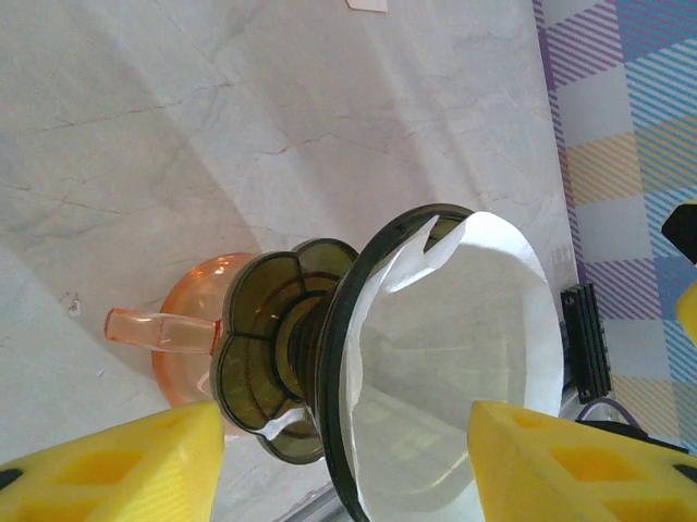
How far from the dripper near (272, 348) is the filter near (457, 326) (cm)?
Answer: 7.4
I'd like the distance from the camera to the filter near (457, 326). (Unit: cm)
Answer: 16.4
Tell me the distance between the camera and the dripper near (272, 348). (Unit: cm)
Answer: 17.4
How far does the point at (89, 54) lie from the point of view of this shot (cm)?
Answer: 22.1
Camera distance of the point at (503, 286) (cm)?
Answer: 15.6
Say the depth of the point at (271, 201). (Unit: cm)
Answer: 28.6
is the point at (460, 457) closer than 8 centimeters to the camera
Return a boolean.
Answer: false
How far off is the point at (72, 280) from whoever took this picture (cm)?
Answer: 20.9
